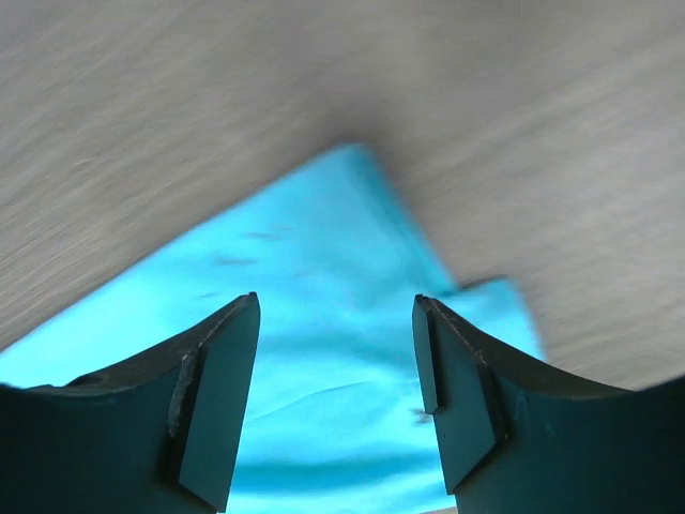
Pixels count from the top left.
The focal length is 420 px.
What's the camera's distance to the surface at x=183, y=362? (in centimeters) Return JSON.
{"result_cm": 8.6}
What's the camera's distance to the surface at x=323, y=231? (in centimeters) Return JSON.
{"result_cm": 20.7}
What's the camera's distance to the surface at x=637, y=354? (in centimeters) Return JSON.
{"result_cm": 19.2}
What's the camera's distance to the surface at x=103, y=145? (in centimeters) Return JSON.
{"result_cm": 22.0}
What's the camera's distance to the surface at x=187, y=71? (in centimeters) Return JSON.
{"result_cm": 19.9}
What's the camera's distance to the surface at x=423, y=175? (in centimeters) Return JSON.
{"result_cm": 19.0}
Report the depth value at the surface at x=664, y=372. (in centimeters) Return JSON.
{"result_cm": 19.2}
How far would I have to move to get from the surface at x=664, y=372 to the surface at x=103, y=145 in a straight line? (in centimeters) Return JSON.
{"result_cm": 29.9}
